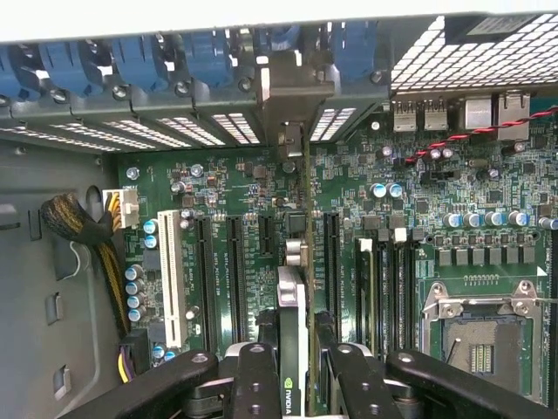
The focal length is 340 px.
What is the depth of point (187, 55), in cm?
9.4
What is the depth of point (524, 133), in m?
0.182
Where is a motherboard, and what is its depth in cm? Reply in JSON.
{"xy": [431, 249], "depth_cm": 21.7}
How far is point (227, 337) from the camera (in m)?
0.225
